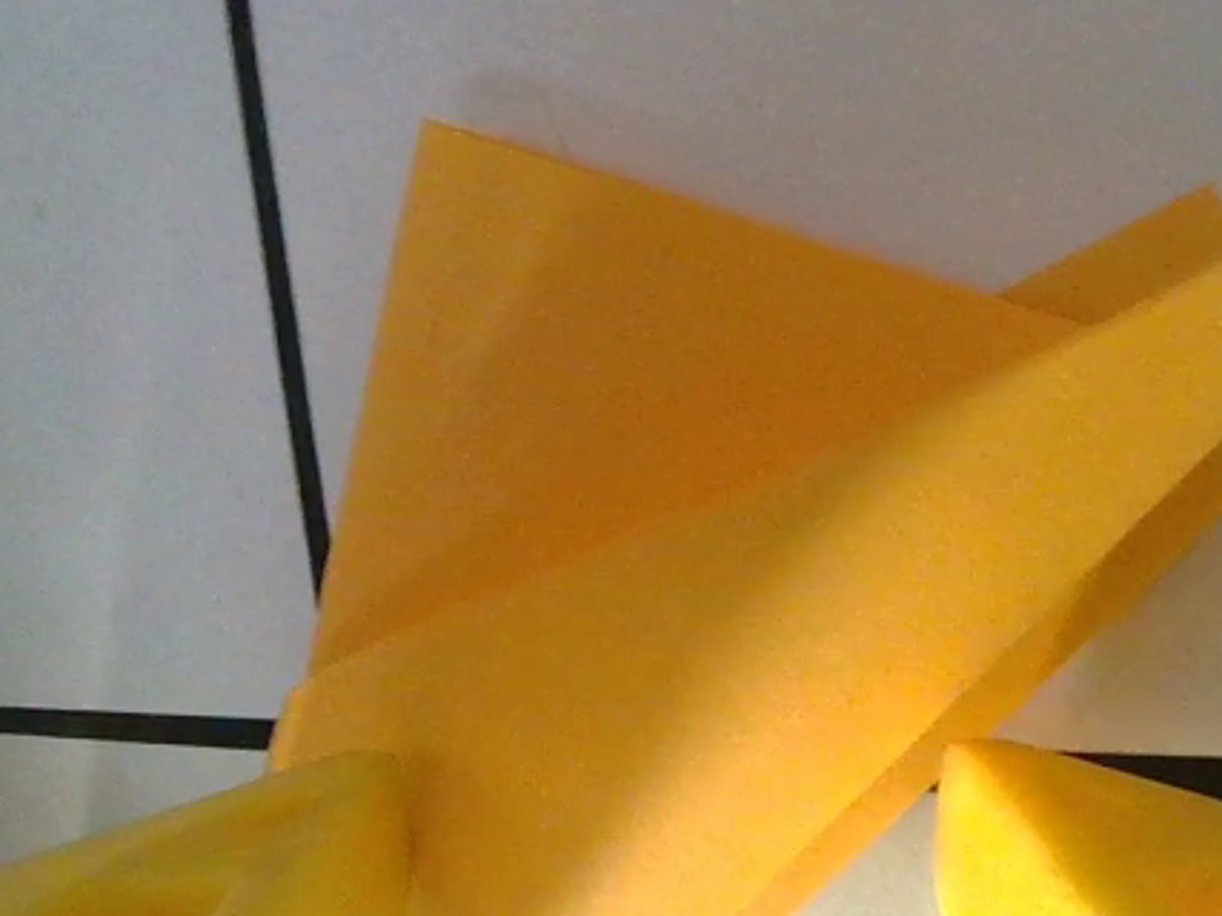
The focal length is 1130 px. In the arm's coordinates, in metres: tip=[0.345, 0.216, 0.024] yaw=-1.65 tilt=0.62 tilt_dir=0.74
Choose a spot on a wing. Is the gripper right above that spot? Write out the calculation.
Wing: at (731, 553)
Where the gripper would land: (668, 807)
Offset right in the image ≈ 0.004 m
Offset up in the image ≈ 0.020 m
Image right, in the arm's axes = (cos(yaw), sin(yaw)) = (cos(-1.65), sin(-1.65)) = (-0.079, -0.997)
Image up, in the arm's axes = (-sin(yaw), cos(yaw)) = (0.997, -0.079)
Move = offset right × image right + offset up × image up = 0.004 × (-0.079, -0.997) + 0.020 × (0.997, -0.079) = (0.020, -0.006) m
Goal = tip + move = (0.345, 0.216) + (0.020, -0.006) = (0.365, 0.210) m
Distance to move = √(0.020² + (-0.006)²) = 0.021 m
Lined up (within 0.02 m)? 0.021 ≥ 0.02, so no
